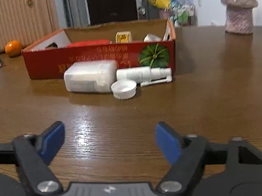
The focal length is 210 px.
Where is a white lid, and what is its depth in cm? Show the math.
Pixel: (124, 89)
Edges: (111, 89), (136, 89)
Size in pixels = 136 - 111 = 25 px
True size ≈ 4.0 cm
Depth = focal length × true size / size in pixels = 210 × 4.0 / 25 = 33.6 cm
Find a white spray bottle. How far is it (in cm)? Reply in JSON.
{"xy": [144, 74], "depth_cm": 35.3}
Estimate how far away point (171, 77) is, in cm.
36.3
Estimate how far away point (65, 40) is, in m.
0.609
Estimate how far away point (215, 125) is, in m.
0.236
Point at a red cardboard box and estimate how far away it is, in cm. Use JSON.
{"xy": [54, 62], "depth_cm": 42.0}
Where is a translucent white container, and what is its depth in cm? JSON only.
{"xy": [90, 76], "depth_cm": 34.4}
